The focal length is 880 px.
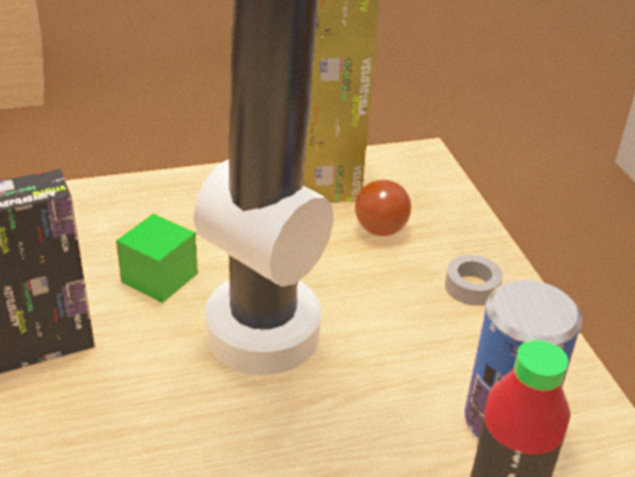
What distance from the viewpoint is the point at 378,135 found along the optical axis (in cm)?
264.1

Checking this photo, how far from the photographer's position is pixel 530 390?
548mm

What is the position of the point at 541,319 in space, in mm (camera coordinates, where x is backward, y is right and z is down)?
(-612, 155, 56)

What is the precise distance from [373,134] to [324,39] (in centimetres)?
185.5

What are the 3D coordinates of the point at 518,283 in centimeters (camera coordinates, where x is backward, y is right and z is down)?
(-64.2, 14.6, 3.2)

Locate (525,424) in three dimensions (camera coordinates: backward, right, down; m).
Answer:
(-0.552, 0.130, 0.116)

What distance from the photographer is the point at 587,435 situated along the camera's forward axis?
0.690 m

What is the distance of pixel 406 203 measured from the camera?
0.850 meters

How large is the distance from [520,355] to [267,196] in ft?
0.693

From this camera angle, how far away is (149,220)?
800 mm

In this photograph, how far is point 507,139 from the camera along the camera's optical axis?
265.0 cm

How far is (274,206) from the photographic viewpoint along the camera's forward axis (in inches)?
25.23

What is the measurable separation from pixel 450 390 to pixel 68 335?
317 millimetres

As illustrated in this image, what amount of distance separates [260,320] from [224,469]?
123 millimetres

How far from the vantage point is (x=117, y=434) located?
669 millimetres

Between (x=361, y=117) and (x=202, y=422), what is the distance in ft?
1.127

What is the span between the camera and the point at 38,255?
66.0cm
